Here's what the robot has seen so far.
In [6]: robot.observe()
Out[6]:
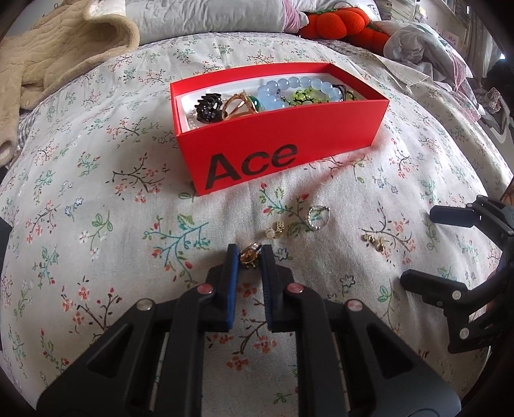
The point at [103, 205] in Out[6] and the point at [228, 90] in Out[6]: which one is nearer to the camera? point at [103, 205] in Out[6]
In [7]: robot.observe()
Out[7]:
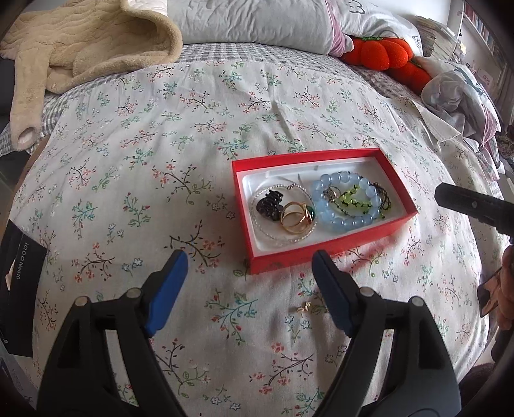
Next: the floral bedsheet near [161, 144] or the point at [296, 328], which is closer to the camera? point at [296, 328]
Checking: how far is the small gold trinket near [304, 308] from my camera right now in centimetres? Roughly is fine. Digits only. 16
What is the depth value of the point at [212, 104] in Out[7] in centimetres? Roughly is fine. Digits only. 33
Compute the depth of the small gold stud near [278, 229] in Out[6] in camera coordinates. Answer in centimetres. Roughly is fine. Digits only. 13
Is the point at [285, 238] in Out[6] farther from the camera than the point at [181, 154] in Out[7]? No
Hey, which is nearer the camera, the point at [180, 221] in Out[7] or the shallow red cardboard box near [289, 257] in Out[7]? shallow red cardboard box near [289, 257] in Out[7]
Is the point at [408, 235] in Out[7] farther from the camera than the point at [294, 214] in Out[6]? Yes
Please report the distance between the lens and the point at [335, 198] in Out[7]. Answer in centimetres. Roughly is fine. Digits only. 18
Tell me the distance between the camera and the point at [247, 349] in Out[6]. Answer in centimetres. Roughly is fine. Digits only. 8
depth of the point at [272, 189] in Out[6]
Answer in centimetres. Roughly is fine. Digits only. 14
